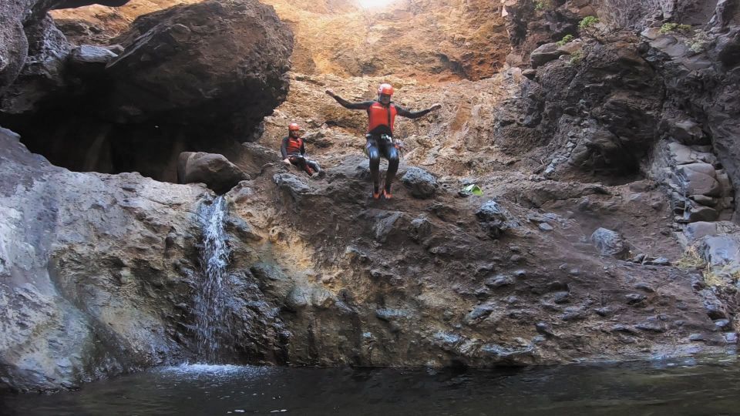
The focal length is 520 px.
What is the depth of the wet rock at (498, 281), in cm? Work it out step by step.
Opposite edges: (485, 284), (513, 277)
Physical size ≈ 39.6 cm
Apparent size = √((513 - 485)² + (284 - 277)²) = 29 px
Depth = focal length × physical size / apparent size = 520 × 39.6 / 29 = 710.1 cm
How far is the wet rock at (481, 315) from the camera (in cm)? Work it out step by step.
Opposite edges: (466, 322), (492, 306)
Physical size ≈ 38.9 cm
Apparent size = √((492 - 466)² + (322 - 306)²) = 31 px
Depth = focal length × physical size / apparent size = 520 × 38.9 / 31 = 652.5 cm
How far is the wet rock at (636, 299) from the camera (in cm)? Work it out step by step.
Opposite edges: (625, 300), (645, 297)
Physical size ≈ 26.4 cm
Apparent size = √((645 - 625)² + (300 - 297)²) = 20 px
Depth = focal length × physical size / apparent size = 520 × 26.4 / 20 = 686.4 cm
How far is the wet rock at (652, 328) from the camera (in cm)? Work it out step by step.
Opposite edges: (634, 325), (665, 329)
Physical size ≈ 37.6 cm
Apparent size = √((665 - 634)² + (329 - 325)²) = 31 px
Depth = focal length × physical size / apparent size = 520 × 37.6 / 31 = 630.7 cm
